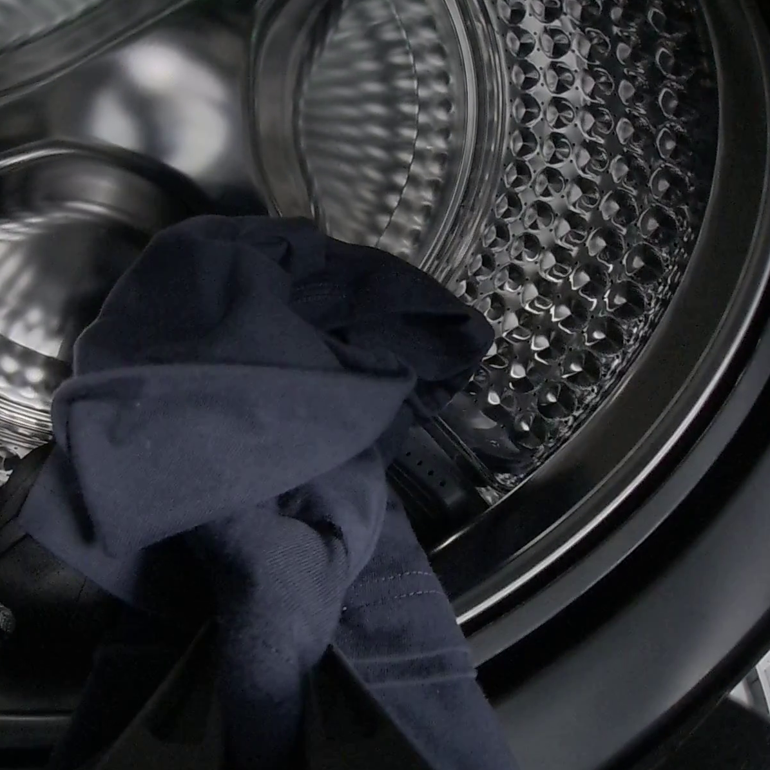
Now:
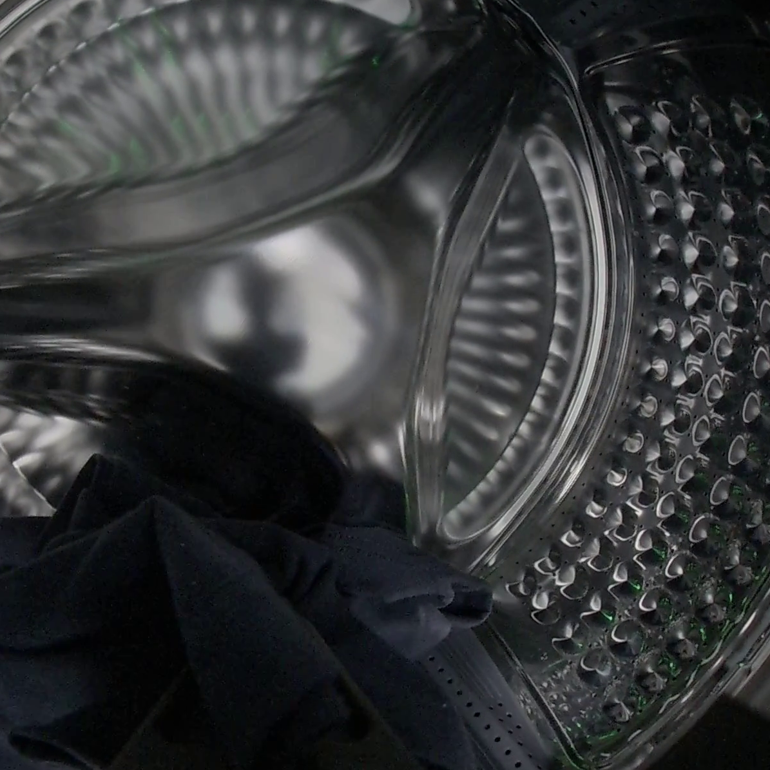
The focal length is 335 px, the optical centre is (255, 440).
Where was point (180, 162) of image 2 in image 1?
[55, 21]
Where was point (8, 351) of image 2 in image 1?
out of view
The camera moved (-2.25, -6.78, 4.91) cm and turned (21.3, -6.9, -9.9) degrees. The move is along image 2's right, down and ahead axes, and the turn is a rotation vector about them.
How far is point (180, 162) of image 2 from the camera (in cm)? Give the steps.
In image 1: (55, 21)
Lens distortion: too large to triangulate
Depth ≈ 9.7 cm
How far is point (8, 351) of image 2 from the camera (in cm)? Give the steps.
In image 1: out of view, so can't triangulate
Depth ≈ 12.8 cm
